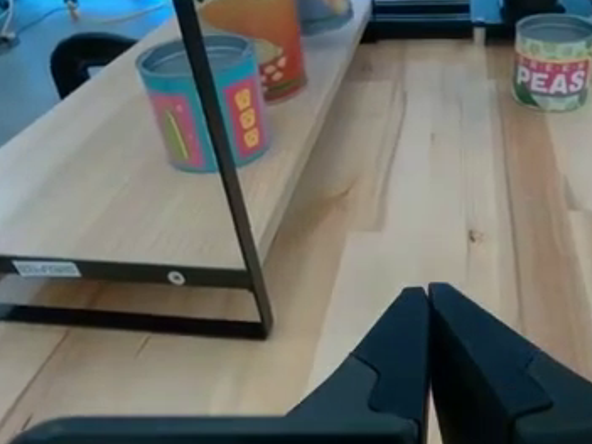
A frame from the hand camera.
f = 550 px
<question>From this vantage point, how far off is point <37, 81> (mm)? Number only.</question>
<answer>2650</answer>
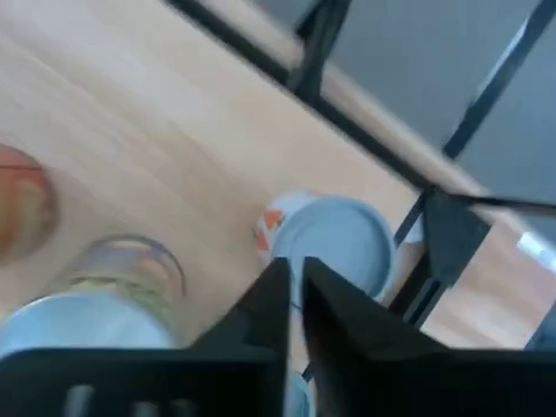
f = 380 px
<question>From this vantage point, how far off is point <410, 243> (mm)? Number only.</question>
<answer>276</answer>
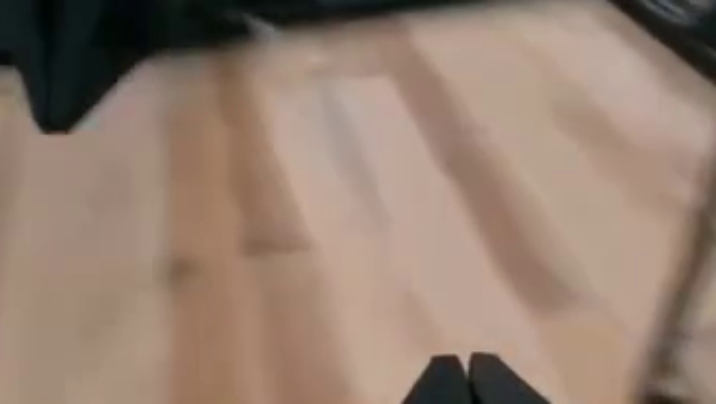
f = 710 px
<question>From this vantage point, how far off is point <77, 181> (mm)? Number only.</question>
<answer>474</answer>
